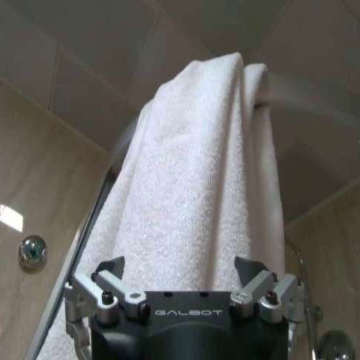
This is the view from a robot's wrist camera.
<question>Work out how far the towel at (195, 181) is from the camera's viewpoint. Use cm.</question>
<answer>26.9 cm</answer>
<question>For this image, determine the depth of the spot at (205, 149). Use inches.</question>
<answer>11.6 in</answer>
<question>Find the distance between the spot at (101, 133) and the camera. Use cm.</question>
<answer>109.4 cm</answer>
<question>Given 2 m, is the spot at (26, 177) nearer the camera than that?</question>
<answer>Yes</answer>
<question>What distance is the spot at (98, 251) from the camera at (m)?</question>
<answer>0.315 m</answer>
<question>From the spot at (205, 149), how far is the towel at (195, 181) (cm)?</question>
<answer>4.1 cm</answer>
